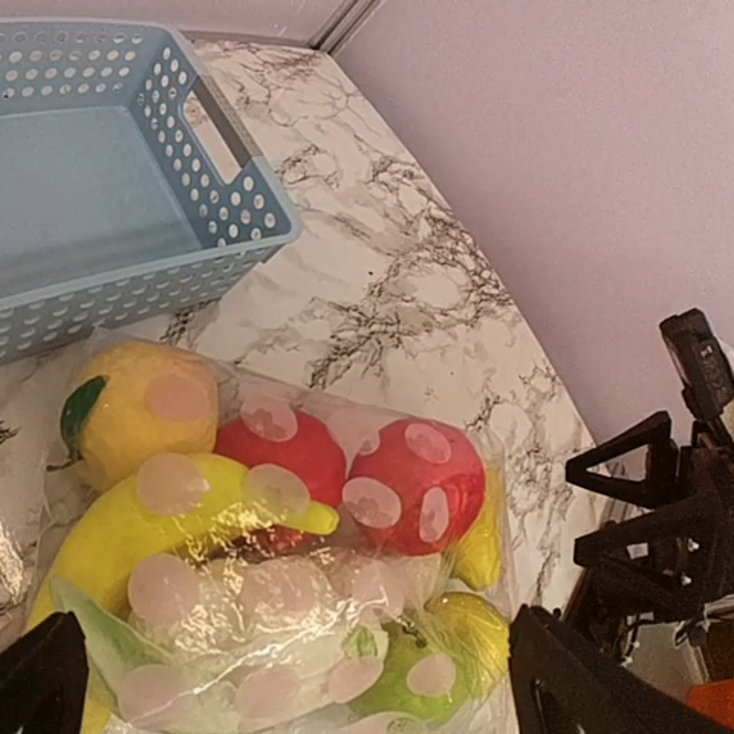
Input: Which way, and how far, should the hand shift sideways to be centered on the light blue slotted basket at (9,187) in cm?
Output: left by 18.8cm
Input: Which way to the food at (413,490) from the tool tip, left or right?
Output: right
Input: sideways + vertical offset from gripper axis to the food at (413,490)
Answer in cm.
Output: right by 5.3cm, then down by 4.9cm
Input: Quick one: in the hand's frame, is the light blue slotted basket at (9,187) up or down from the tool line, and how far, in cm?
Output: up by 8.3cm
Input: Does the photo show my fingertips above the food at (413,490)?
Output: no
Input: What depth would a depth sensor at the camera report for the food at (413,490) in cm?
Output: 22.2cm
